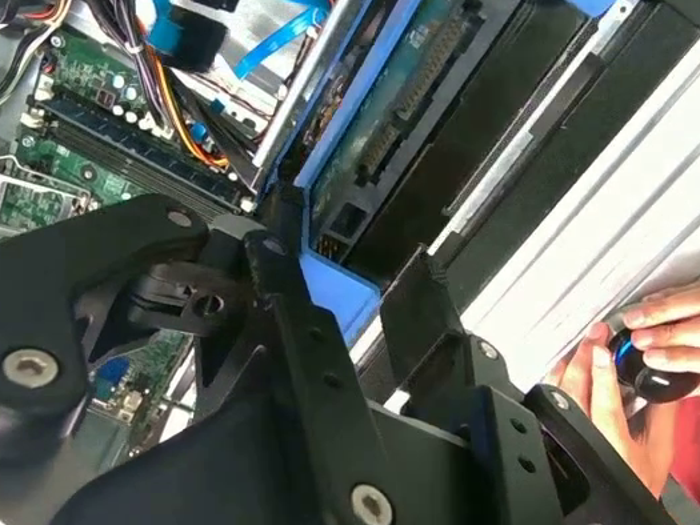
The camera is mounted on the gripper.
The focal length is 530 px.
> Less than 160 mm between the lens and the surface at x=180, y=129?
No
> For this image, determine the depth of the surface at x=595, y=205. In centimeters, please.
It's 38.6 cm away.
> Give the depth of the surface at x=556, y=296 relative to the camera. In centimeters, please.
Looks like 42.2 cm.
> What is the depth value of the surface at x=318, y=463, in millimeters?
Maybe 64 mm.
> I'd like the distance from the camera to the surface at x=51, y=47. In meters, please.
0.317 m.
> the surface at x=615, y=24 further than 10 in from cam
No
